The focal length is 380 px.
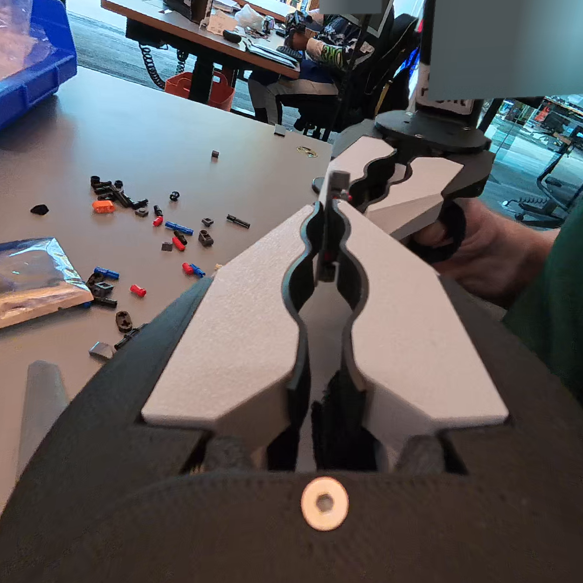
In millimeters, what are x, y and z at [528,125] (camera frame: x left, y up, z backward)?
(-3105, 2173, -4379)

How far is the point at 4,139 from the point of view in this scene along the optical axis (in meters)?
0.368

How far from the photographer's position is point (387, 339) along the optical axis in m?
0.078

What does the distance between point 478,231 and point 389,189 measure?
150 millimetres

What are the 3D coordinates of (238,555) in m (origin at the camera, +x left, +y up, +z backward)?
(0.006, -0.031, -0.050)

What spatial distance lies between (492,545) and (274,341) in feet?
0.155

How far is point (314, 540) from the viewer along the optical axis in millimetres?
50

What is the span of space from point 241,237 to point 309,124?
79.13 inches

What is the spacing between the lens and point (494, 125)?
4.246 m

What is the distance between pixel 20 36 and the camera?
1.254 feet

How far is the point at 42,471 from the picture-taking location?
6.4 centimetres

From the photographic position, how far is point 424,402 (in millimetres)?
66

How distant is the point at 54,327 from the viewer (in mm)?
244

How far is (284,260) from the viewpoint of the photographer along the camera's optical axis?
10.1cm

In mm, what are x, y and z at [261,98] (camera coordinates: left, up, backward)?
(147, 1009, -1857)
